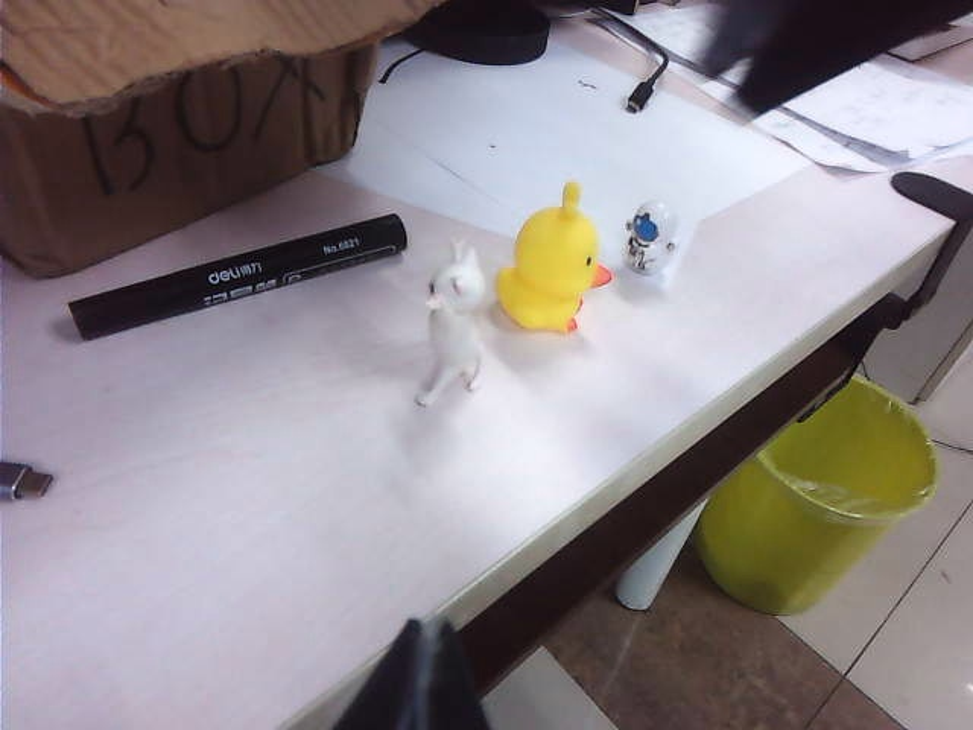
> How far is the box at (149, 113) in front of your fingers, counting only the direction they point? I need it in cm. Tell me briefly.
Estimated 22.8 cm.
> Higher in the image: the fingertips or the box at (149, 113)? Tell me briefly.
In the image, the box at (149, 113) appears higher than the fingertips.
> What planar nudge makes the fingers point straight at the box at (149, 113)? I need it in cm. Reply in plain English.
Needs 13.4 cm left and 3.3 cm up to point at the box at (149, 113).
